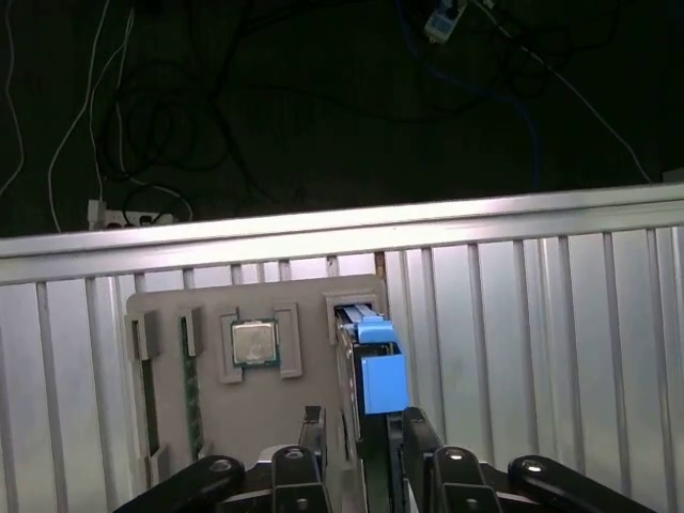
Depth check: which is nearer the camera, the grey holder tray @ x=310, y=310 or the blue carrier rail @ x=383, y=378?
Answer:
The blue carrier rail is closer to the camera.
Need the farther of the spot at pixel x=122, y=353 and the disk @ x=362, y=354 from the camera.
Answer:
Probably the spot at pixel x=122, y=353.
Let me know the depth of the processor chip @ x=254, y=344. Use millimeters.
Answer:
The processor chip @ x=254, y=344 sits about 330 mm away.
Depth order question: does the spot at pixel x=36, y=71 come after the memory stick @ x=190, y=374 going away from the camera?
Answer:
yes
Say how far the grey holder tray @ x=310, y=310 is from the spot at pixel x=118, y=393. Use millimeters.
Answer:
That's roughly 174 mm.
